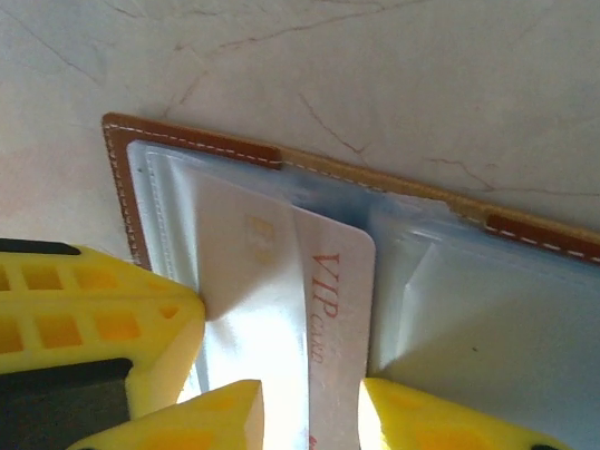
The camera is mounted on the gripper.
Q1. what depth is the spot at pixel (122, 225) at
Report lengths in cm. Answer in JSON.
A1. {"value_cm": 15.2}

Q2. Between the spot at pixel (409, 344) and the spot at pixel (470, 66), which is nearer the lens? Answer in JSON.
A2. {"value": "spot at pixel (470, 66)"}

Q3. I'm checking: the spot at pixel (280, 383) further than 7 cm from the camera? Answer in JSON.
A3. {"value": true}

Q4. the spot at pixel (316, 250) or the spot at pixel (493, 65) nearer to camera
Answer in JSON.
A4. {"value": "spot at pixel (493, 65)"}

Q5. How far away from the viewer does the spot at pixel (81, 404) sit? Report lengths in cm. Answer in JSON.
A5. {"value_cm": 8.1}

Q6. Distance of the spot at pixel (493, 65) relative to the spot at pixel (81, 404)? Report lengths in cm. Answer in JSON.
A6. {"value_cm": 9.1}

